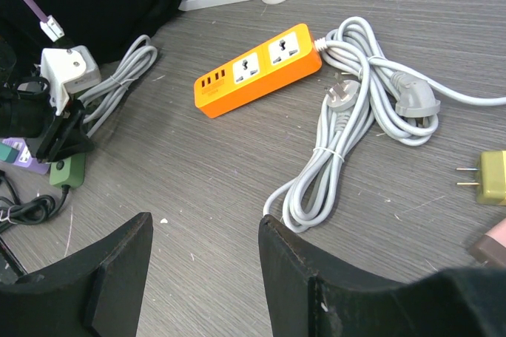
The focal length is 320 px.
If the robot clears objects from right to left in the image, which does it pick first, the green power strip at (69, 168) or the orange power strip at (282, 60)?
the orange power strip
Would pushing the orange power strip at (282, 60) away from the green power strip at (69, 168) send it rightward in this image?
yes
